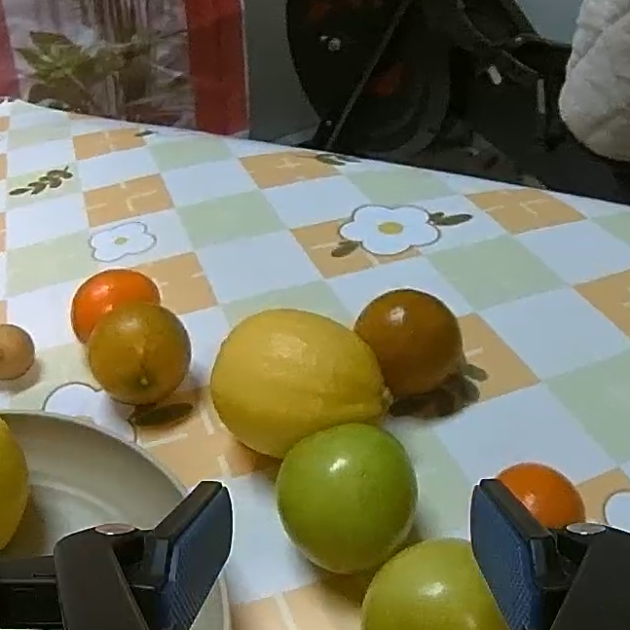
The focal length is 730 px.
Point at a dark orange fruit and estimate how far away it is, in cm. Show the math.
Pixel: (407, 342)
Edges: (387, 292), (440, 386)
Apparent size = √((440 − 387)² + (386 − 292)²) = 108 px
True size ≈ 4.3 cm
Distance = focal length × true size ÷ apparent size = 730 × 4.3 ÷ 108 = 29.1 cm
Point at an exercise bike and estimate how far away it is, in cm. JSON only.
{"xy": [405, 35], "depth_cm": 118.6}
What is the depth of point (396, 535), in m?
0.22
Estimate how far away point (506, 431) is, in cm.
28.6
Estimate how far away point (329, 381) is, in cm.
24.8
